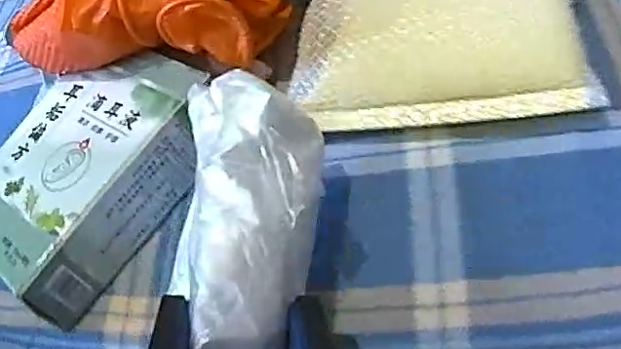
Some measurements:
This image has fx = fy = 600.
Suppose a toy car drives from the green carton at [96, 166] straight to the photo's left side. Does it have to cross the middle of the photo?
no
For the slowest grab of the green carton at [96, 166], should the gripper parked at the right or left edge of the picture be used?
right
